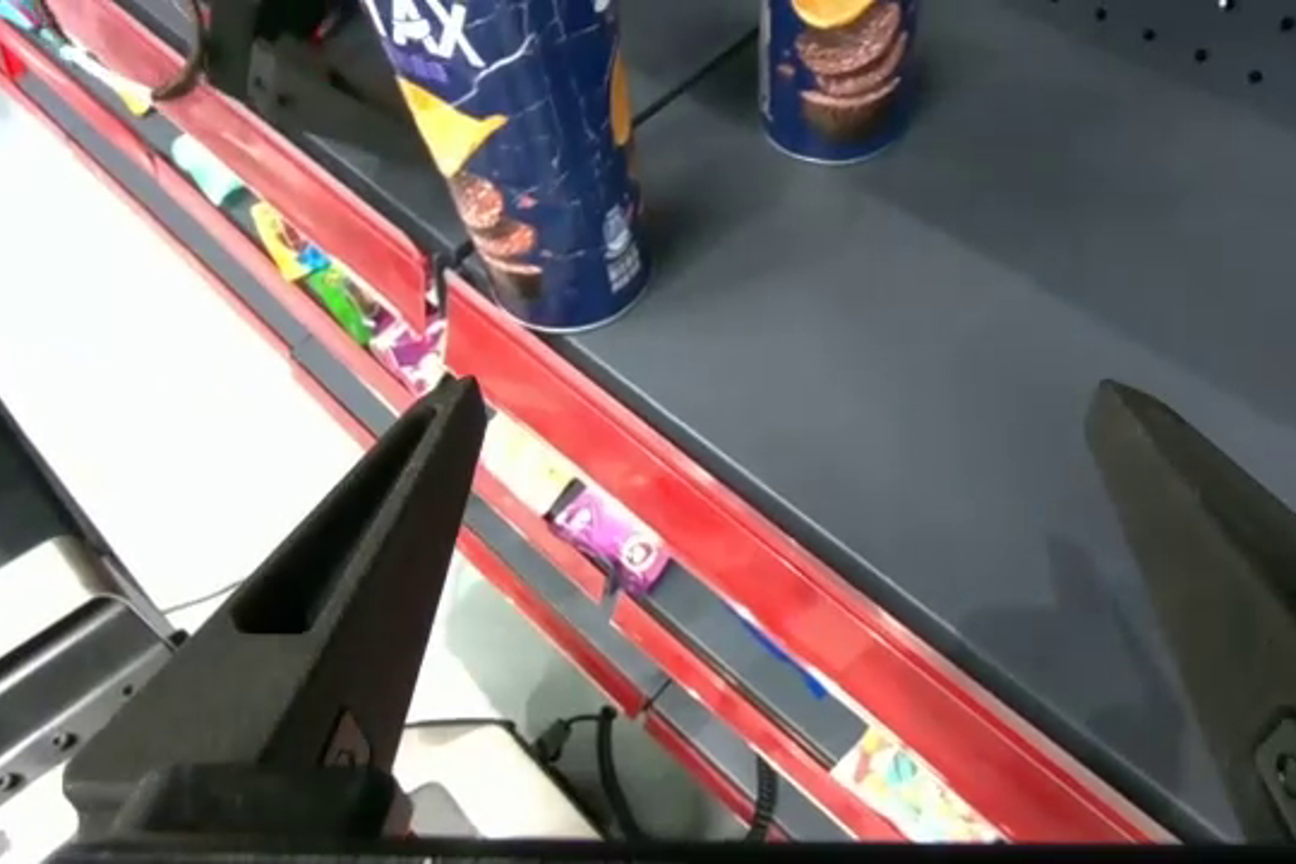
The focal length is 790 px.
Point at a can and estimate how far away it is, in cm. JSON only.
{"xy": [834, 49], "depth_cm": 29.2}
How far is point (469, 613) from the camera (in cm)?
117.3
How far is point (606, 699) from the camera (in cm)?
109.2
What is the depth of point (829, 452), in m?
0.269
